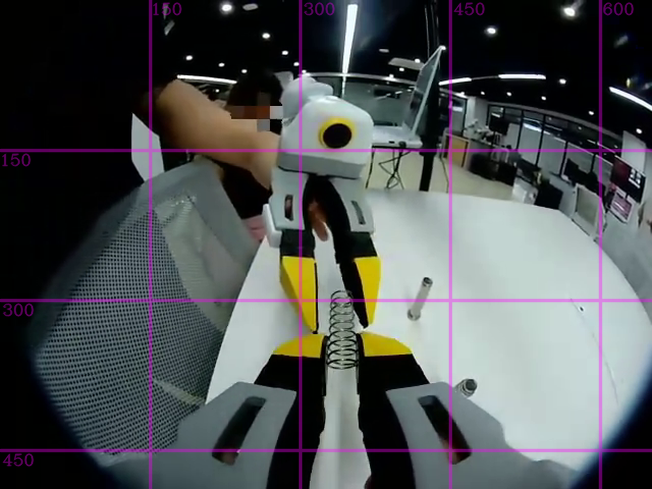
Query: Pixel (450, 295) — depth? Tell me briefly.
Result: Somewhere near 25.6 centimeters.
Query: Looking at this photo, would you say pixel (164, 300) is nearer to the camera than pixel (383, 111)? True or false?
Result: True.
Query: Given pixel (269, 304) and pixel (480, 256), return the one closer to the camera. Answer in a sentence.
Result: Pixel (269, 304) is in front.
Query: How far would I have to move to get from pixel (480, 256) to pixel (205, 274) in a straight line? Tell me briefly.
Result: Around 43.9 centimeters, point to point.
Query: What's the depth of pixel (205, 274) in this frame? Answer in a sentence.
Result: Its depth is about 23.5 centimeters.
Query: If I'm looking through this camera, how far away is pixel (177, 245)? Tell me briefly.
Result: Approximately 20.6 centimeters.
